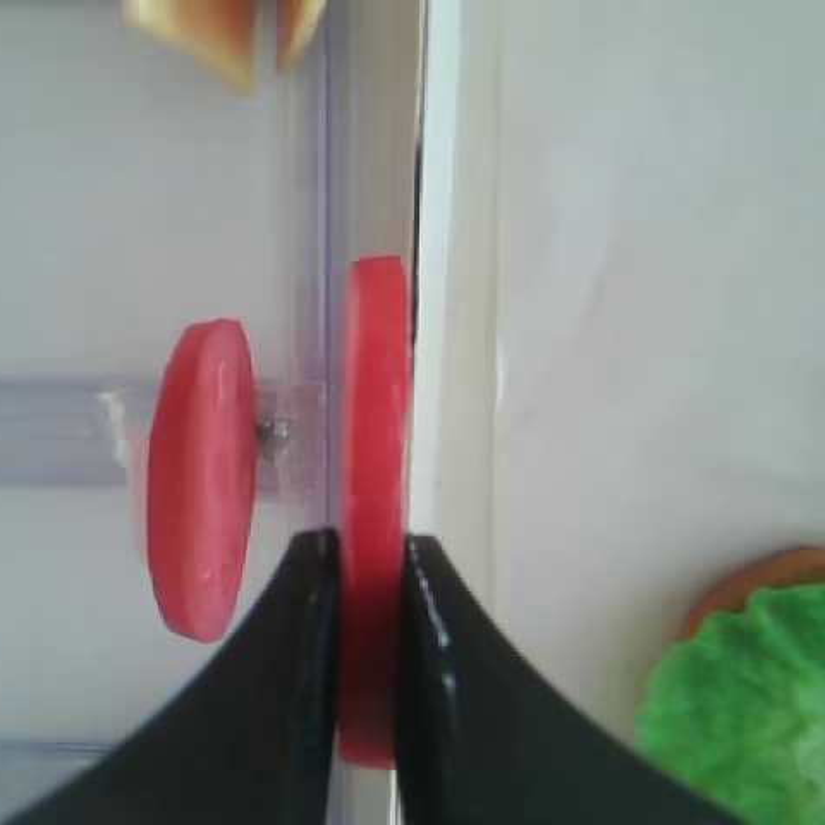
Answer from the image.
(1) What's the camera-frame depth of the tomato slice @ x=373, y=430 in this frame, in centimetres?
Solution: around 10.3 cm
